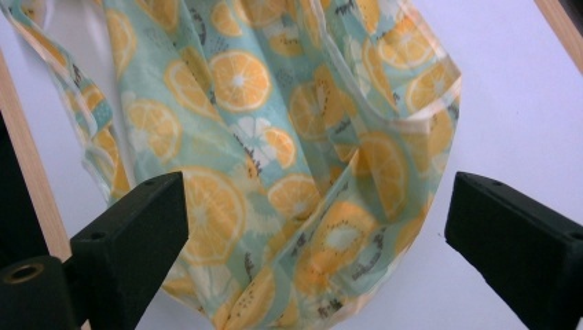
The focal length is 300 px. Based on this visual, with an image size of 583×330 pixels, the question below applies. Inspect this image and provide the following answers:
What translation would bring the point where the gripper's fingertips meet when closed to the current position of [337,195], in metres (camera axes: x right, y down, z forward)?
(0.018, 0.011, 0.060)

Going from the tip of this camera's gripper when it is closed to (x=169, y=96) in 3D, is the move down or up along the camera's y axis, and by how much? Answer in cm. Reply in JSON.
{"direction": "up", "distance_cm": 4.1}

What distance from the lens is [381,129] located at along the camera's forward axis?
0.161 metres

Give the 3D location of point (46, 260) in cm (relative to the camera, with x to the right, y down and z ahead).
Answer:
(-4.8, 1.9, 5.8)

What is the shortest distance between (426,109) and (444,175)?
0.098m

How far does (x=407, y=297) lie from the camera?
0.222 metres

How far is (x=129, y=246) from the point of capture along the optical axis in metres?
0.065

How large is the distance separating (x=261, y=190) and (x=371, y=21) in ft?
0.588

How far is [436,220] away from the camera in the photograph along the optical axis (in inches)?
9.54

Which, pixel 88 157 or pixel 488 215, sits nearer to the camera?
pixel 488 215

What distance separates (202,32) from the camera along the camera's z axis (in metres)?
0.236

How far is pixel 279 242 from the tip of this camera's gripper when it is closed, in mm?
59

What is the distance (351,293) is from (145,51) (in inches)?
6.57

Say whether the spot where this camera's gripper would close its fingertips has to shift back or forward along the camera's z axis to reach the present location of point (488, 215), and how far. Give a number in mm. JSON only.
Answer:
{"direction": "back", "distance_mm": 34}

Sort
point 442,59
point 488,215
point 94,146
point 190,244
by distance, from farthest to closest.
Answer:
point 442,59, point 94,146, point 190,244, point 488,215

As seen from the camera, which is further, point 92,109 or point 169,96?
point 92,109

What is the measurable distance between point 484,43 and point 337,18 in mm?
217

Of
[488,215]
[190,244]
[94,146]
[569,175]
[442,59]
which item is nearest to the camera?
[488,215]

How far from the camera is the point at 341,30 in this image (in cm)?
17.4

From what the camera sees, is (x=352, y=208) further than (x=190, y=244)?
Yes

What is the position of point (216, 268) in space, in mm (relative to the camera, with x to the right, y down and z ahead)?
(-35, 49, 140)

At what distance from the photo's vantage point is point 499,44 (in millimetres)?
307

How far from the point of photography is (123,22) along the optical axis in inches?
6.28

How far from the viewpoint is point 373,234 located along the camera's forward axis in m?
0.164

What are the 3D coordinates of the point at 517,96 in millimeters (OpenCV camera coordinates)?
(226, -68, 295)

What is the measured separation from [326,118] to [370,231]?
86 mm

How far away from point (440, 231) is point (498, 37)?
22.1cm
